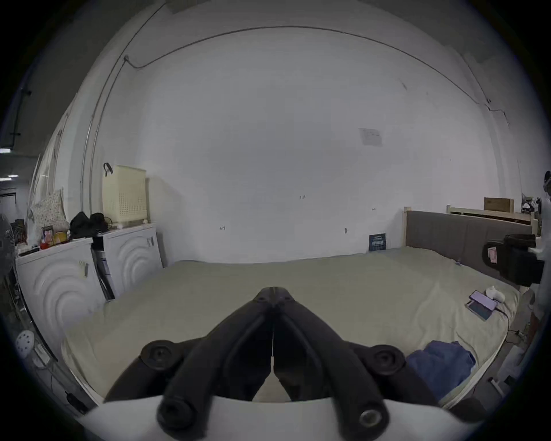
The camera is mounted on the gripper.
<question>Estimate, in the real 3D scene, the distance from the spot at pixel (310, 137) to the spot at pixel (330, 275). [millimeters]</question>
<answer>1014 mm</answer>
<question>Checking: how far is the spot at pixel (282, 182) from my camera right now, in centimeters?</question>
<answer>120.3 cm</answer>
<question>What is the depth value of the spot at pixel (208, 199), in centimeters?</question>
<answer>122.9 cm</answer>
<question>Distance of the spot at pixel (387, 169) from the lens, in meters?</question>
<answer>1.162 m</answer>
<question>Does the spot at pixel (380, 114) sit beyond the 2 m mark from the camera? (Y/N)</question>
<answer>N</answer>
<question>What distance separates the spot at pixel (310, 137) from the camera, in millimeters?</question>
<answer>1163 mm</answer>
